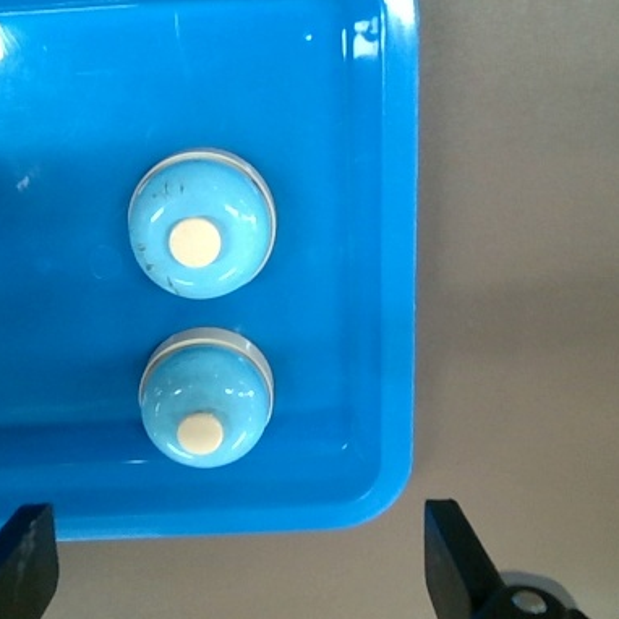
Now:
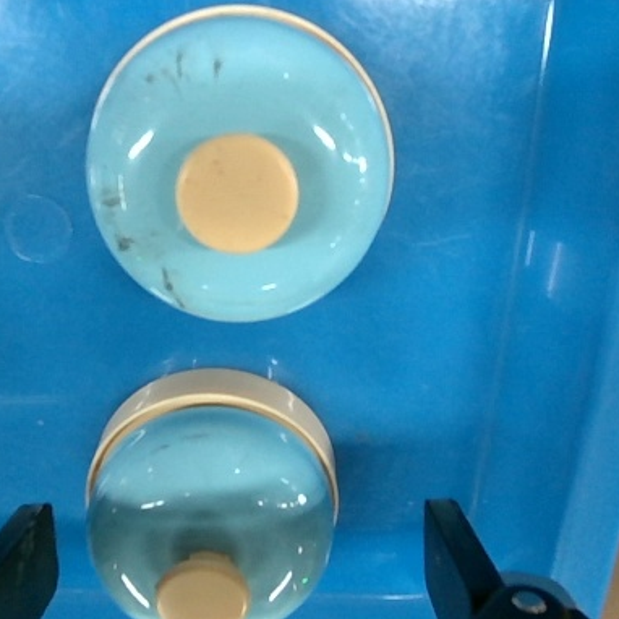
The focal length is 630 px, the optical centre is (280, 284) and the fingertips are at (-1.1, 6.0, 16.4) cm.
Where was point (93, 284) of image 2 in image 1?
[134, 287]
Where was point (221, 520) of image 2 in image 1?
[207, 396]
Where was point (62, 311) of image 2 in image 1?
[120, 303]
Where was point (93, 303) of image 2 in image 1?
[135, 297]
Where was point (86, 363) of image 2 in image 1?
[134, 328]
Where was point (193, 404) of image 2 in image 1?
[190, 344]
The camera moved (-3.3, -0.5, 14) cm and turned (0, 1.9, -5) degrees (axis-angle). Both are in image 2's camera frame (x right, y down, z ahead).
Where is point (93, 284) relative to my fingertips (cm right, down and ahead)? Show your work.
Same point in image 1: (134, 287)
Lens distortion: small
With the camera's turn undone = (134, 287) rotated by (0, -1.9, 5) degrees = (112, 273)
Shift in x = 112 - 93 = 19 px
Pixels from centre = 112 - 280 = -168 px
Depth = (focal length * move right - pixels from centre * move ahead) / shift = (630 * (-3.3) - (-168) * 14) / 19 = (-2079 - (-2352)) / 19 = 273 / 19 = 14.4 cm
Right of the camera = (x - centre x) * depth / focal length = (93 - 280) * 14.4 / 630 = -4.3 cm
Down from the camera = (y - centre y) * depth / focal length = (284 - 284) * 14.4 / 630 = 0.0 cm
Offset = (right, down, depth) - fingertips = (-4.3, 0.0, 14.4) - (-1.1, 6.0, 16.4) = (-3.2, -6.0, -2.0) cm
Between the fingers? no
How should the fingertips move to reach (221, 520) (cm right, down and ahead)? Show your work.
Same point in image 1: (207, 396)
Lens distortion: small
With the camera's turn undone = (207, 396) rotated by (0, -1.9, 5) degrees = (176, 389)
Shift in y = 389 - 520 = -131 px
Pixels from centre = 389 - 284 = 105 px
Depth = (focal length * move down - pixels from centre * move ahead) / shift = (630 * (-0.5) - 105 * 14) / (-131) = (-315 - 1470) / (-131) = -1785 / (-131) = 13.6 cm
Right of the camera = (x - centre x) * depth / focal length = (221 - 280) * 13.6 / 630 = -1.3 cm
Down from the camera = (y - centre y) * depth / focal length = (520 - 284) * 13.6 / 630 = 5.1 cm
Offset = (right, down, depth) - fingertips = (-1.3, 5.1, 13.6) - (-1.1, 6.0, 16.4) = (-0.2, -0.9, -2.8) cm
Between the fingers? maybe
